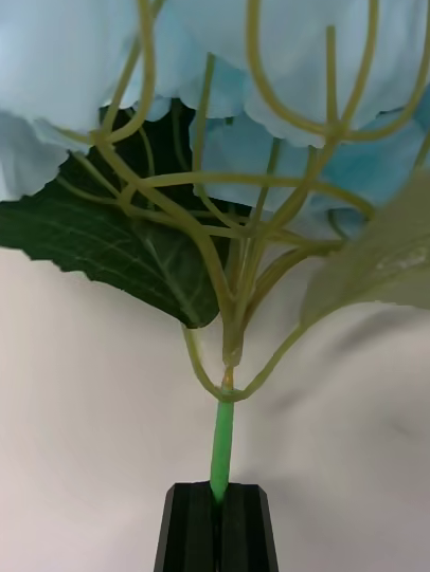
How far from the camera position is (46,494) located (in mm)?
125

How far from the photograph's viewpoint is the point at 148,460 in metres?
0.124

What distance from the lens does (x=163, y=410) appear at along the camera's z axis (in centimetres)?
12.5

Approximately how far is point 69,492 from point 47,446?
15 millimetres

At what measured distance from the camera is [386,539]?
0.117 meters

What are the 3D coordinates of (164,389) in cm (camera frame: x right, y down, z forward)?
(-1.5, 3.1, 12.5)

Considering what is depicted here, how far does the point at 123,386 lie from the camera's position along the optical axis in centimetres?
12.6

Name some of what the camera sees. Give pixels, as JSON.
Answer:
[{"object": "bloom", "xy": [232, 44]}, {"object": "stem", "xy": [220, 459]}]

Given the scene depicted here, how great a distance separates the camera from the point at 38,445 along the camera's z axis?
126 mm

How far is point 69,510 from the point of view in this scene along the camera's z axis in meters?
0.124

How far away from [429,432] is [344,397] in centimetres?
2.6

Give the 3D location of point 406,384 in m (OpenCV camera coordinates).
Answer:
(0.056, 0.029, 0.121)

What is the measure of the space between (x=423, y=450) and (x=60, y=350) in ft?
0.367

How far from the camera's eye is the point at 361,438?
120 mm

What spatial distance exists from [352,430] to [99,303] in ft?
0.279
